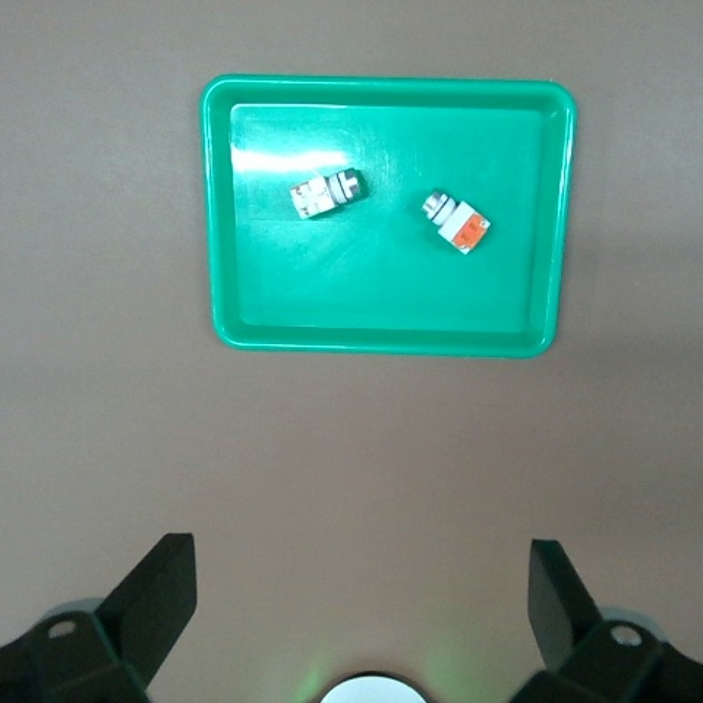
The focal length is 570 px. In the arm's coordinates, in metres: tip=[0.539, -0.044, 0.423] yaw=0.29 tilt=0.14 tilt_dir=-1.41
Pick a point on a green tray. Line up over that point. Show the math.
Green tray: pixel (362, 277)
Going straight down, the gripper lands at: (395, 326)
Gap right in the image: about -0.032 m
Gap up in the image: about 0.050 m
Image right, in the arm's axes = (cos(yaw), sin(yaw)) = (cos(0.29), sin(0.29)) = (0.958, 0.286)
Image up, in the arm's axes = (-sin(yaw), cos(yaw)) = (-0.286, 0.958)
Move = gap right * image right + gap up * image up = -0.032 * (0.958, 0.286) + 0.050 * (-0.286, 0.958) = (-0.045, 0.039) m
Goal = tip + move = (0.539, -0.044) + (-0.045, 0.039) = (0.494, -0.005) m
Distance to move = sqrt((-0.045)^2 + 0.039^2) = 0.060 m
Already lined up (within 0.02 m)? 0.060 >= 0.02, so no
